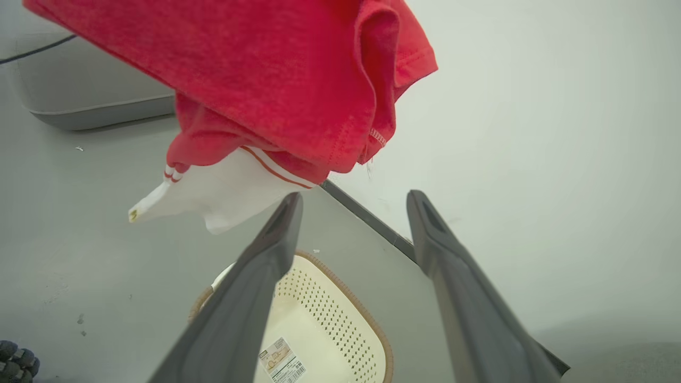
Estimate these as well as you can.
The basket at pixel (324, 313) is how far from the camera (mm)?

467

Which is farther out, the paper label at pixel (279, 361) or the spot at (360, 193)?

spot at (360, 193)

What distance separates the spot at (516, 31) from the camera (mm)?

412

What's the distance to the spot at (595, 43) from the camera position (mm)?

348

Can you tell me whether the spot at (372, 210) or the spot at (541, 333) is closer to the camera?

spot at (541, 333)

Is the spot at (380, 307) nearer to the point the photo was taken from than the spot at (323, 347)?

no

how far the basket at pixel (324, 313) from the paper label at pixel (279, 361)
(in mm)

116

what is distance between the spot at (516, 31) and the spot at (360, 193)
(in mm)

494

